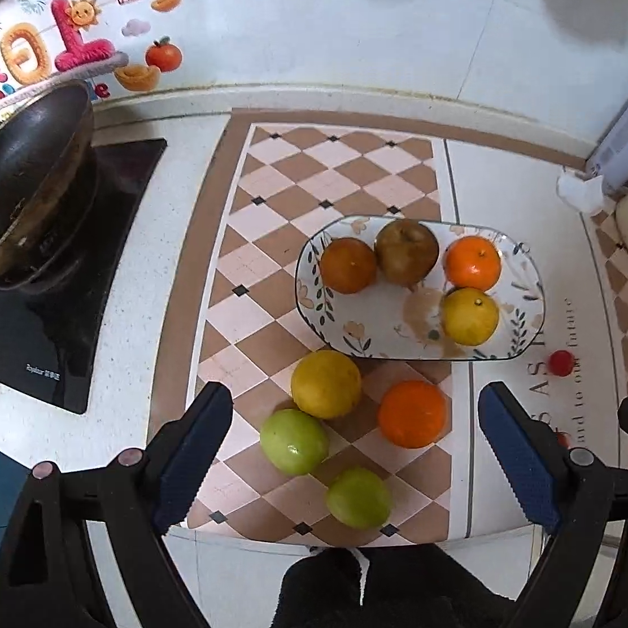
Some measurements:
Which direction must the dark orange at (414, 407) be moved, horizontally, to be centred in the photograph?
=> left
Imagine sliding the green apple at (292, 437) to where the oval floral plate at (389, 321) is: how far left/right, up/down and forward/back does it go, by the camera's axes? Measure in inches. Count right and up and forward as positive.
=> [+3.4, +3.5, +3.6]
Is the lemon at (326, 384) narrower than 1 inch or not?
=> no
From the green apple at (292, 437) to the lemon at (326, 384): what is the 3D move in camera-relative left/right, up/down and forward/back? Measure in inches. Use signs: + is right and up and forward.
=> [+1.1, +1.7, +0.5]
